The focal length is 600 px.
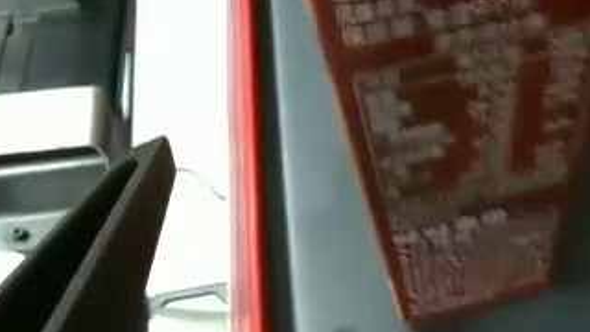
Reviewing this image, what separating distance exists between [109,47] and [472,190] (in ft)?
1.218

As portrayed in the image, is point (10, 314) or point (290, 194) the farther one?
point (290, 194)

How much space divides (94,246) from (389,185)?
0.170 feet

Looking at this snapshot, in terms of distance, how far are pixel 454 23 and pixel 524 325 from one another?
0.111 m

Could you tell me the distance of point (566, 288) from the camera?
0.165 meters

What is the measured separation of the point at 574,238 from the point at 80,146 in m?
0.308

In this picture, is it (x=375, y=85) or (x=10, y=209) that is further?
(x=10, y=209)

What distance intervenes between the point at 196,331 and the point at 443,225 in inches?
33.16

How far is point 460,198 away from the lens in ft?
0.386

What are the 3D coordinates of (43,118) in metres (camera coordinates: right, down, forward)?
(-0.157, -0.029, 0.398)

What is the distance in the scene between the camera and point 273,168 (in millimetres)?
217

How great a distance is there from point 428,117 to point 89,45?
38.3cm

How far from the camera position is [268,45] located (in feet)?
0.815

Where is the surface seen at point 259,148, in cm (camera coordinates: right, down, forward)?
(-1.3, -0.6, 22.2)

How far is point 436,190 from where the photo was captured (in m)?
0.114

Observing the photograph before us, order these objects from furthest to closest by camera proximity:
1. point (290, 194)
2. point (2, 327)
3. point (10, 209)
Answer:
point (10, 209) → point (290, 194) → point (2, 327)

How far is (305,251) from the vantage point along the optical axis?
196 mm

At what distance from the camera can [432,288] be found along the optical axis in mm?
151

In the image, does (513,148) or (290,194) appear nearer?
(513,148)

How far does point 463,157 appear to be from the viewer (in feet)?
0.351

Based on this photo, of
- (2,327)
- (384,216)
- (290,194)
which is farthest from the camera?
(290,194)

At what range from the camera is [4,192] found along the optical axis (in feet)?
1.274

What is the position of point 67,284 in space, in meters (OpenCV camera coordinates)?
(-0.034, 0.018, 0.094)
